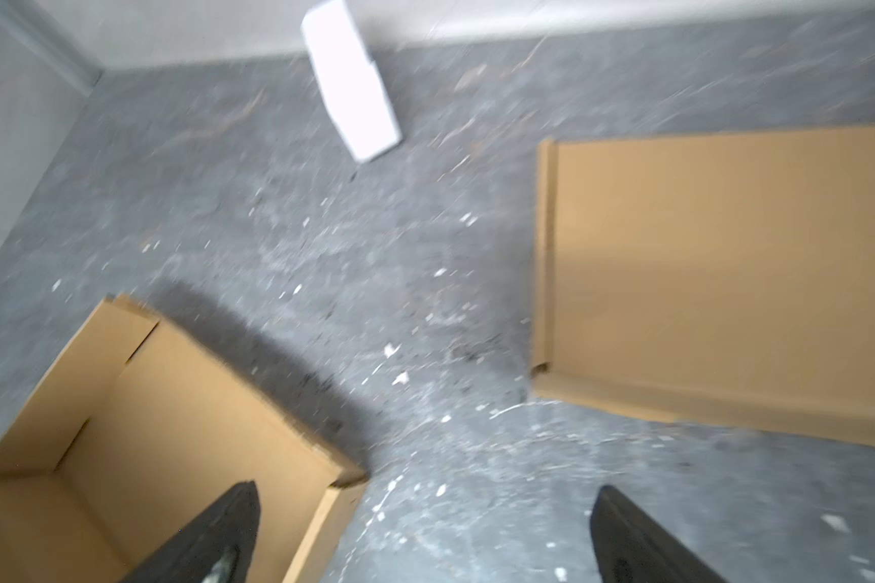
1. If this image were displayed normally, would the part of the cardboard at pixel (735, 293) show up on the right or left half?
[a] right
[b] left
[a] right
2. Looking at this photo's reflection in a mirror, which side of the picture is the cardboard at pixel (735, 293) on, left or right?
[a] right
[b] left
[b] left
